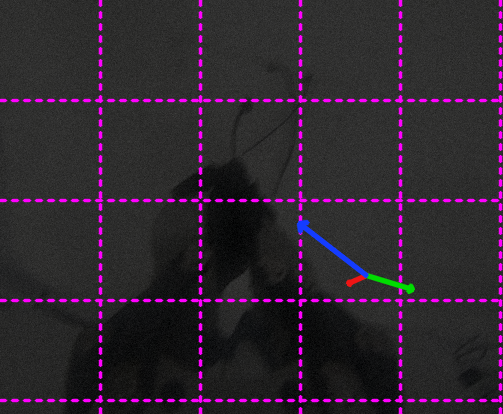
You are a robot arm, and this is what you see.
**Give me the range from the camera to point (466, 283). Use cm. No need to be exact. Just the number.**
31

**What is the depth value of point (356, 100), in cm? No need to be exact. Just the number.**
19

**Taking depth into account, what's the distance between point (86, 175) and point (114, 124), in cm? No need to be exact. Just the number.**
4

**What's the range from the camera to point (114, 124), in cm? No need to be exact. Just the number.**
17

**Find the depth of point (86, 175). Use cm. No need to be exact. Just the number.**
18

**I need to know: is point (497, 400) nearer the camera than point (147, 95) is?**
No.

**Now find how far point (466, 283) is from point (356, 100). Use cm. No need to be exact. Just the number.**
25

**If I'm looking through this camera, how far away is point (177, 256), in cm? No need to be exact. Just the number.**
9

